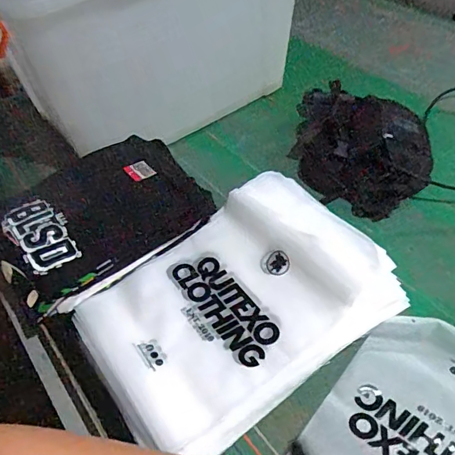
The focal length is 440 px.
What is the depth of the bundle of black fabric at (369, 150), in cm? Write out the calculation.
Edge pixels: (296, 127), (430, 177)
Physical size ~ 27.4 cm
Size in pixels = sqrt((430 - 296)**2 + (177 - 127)**2) = 143 px
Distance = focal length * physical size / size in pixels = 440 * 27.4 / 143 = 84.3 cm
